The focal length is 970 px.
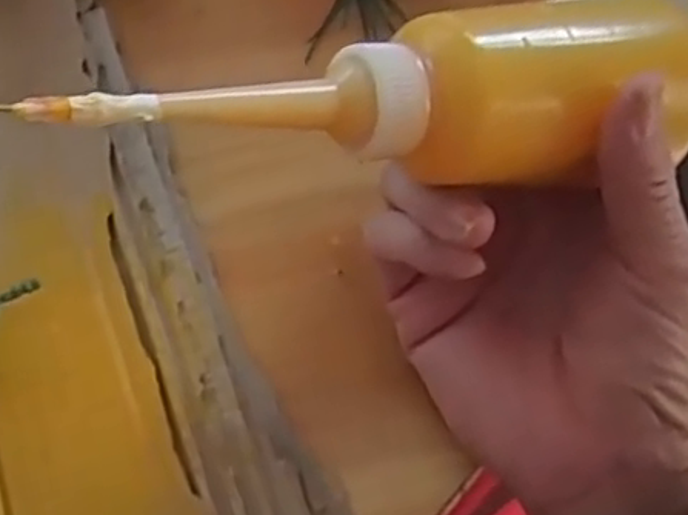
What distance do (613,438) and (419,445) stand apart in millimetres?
57

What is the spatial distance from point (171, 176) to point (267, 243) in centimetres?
4.1

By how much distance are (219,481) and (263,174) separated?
0.357 feet

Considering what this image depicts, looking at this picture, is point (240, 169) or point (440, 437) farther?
point (240, 169)

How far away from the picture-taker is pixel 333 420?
0.991 feet

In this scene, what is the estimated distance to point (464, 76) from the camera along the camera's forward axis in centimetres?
24.1

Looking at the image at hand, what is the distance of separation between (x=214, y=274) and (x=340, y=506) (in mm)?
82

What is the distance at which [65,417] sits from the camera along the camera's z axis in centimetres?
28.7

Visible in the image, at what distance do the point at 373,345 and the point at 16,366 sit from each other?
0.111 metres

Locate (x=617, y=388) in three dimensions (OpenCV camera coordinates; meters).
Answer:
(0.073, 0.035, 0.271)

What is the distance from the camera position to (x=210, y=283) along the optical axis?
12.37 inches

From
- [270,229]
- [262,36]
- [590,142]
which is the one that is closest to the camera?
[590,142]

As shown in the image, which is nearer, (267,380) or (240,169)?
(267,380)

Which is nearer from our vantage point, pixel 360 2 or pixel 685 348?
pixel 685 348

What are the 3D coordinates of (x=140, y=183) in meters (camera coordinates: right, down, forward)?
(-0.069, -0.025, 0.323)

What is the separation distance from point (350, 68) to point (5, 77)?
0.502ft

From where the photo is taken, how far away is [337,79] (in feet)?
0.776

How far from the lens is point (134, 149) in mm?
329

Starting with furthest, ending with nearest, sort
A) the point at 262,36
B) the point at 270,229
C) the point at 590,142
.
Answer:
the point at 262,36
the point at 270,229
the point at 590,142

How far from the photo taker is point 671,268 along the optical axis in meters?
0.260

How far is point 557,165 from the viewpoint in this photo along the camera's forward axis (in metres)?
0.260

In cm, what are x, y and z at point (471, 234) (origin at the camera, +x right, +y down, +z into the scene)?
(3.3, -0.6, 25.6)

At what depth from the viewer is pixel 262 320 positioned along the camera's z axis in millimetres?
312
